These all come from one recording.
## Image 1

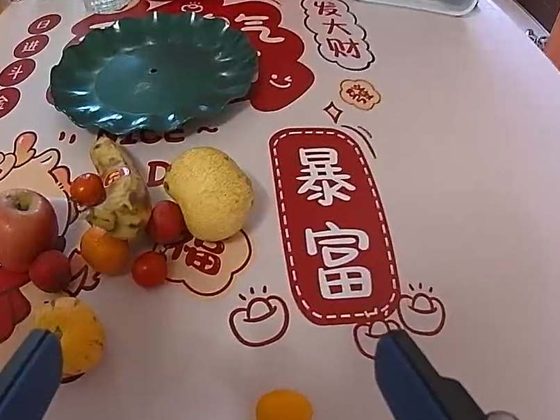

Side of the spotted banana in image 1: left.
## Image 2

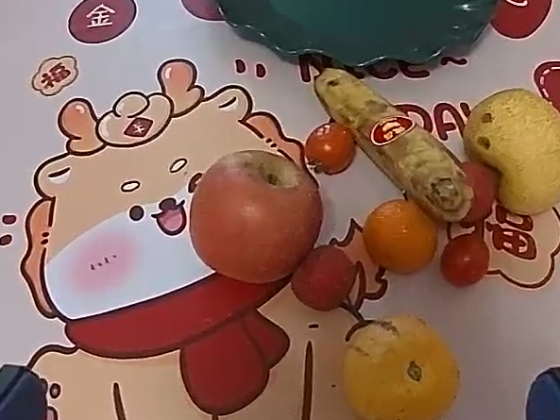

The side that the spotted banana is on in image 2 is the right.
